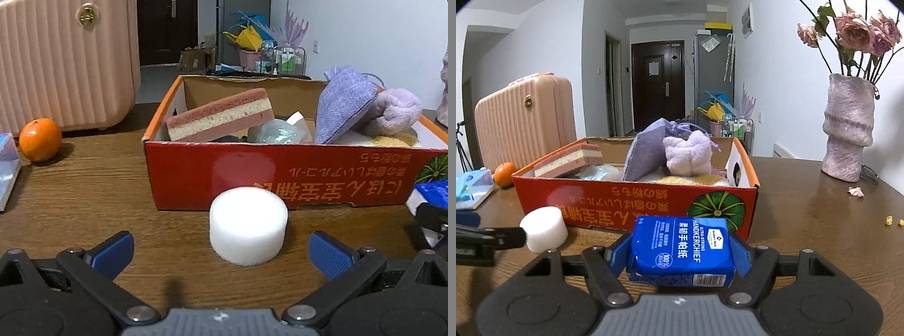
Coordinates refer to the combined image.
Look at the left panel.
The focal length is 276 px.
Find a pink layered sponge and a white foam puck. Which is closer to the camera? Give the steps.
Pink layered sponge: pixel (220, 120), depth ≈ 24.7 cm
White foam puck: pixel (248, 225), depth ≈ 18.7 cm
Comparison: 18.7 < 24.7
Closer: white foam puck
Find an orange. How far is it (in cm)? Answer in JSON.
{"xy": [40, 140], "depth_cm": 29.6}
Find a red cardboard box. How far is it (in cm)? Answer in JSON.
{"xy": [297, 177], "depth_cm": 22.3}
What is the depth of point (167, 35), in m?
4.110
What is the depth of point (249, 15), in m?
2.303
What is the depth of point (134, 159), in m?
0.322
